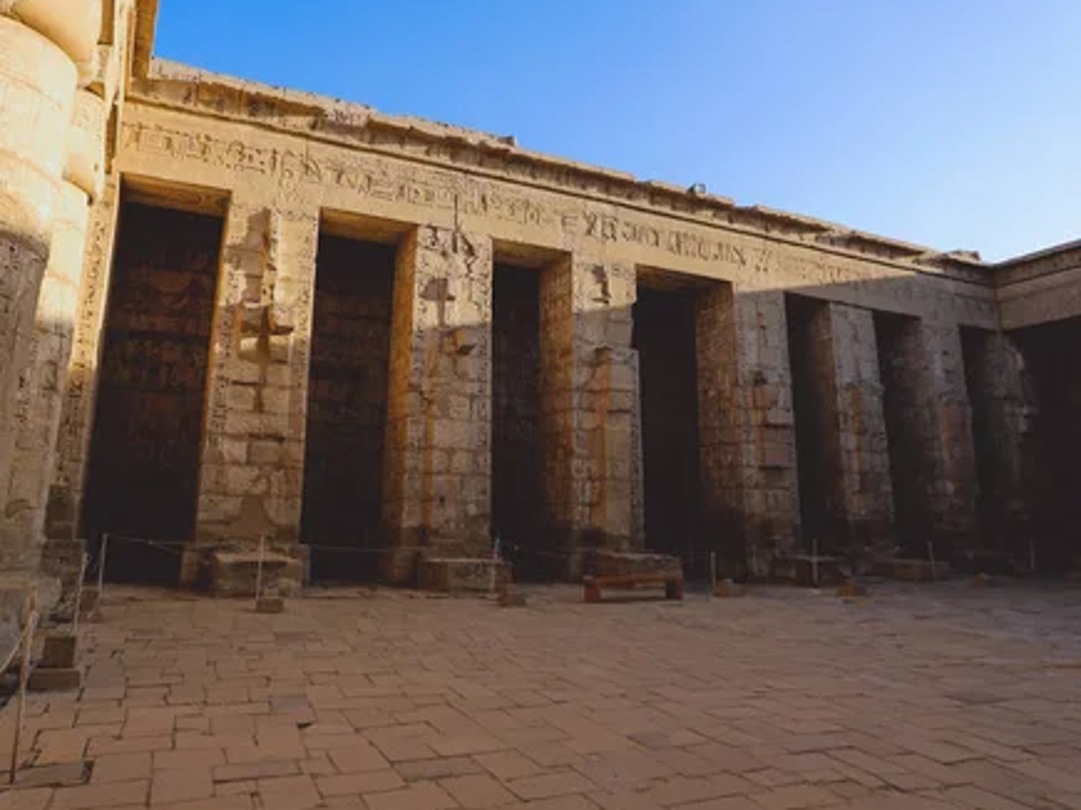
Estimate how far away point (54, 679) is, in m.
4.11
